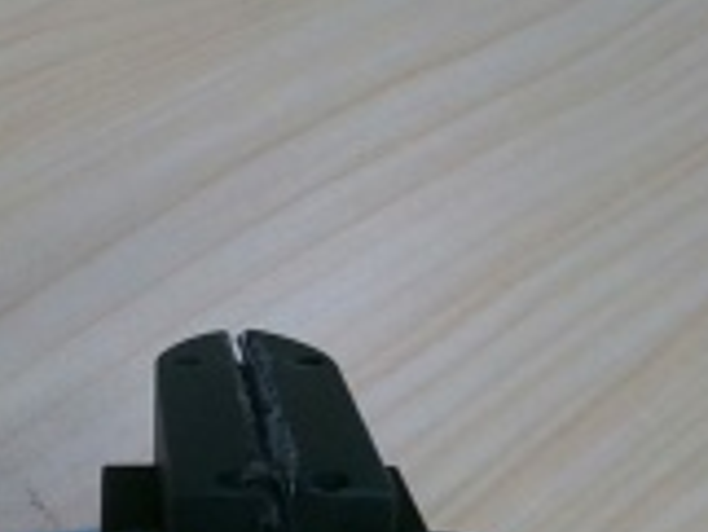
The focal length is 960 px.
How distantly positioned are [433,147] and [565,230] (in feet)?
0.108

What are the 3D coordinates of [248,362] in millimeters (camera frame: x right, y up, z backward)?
(-12, -11, -105)

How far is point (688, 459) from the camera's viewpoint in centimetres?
19.2

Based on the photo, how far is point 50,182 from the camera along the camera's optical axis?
0.604 feet

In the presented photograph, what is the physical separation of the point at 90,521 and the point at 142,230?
60 millimetres

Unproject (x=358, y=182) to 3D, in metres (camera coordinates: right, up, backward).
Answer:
(0.000, 0.017, -0.207)

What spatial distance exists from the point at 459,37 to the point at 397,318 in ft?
0.277

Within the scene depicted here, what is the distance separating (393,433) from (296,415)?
3.50 inches

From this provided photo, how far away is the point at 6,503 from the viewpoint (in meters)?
0.146

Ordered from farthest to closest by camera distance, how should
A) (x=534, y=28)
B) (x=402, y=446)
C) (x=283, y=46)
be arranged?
(x=534, y=28) → (x=283, y=46) → (x=402, y=446)

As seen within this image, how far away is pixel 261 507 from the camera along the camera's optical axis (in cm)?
7.8

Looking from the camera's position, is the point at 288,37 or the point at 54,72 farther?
the point at 288,37

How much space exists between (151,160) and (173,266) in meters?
0.026

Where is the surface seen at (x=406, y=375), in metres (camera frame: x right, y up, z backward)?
(0.009, -0.021, -0.183)

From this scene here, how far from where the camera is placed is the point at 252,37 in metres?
0.224

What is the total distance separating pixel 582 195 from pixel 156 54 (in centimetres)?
9.8

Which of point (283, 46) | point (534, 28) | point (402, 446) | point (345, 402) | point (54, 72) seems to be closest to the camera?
point (345, 402)

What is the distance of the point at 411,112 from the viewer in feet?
0.733

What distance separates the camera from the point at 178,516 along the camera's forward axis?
0.253ft

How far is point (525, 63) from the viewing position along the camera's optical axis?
24.3 cm

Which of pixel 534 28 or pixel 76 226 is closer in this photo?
pixel 76 226

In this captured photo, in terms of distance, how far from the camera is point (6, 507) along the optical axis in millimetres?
146
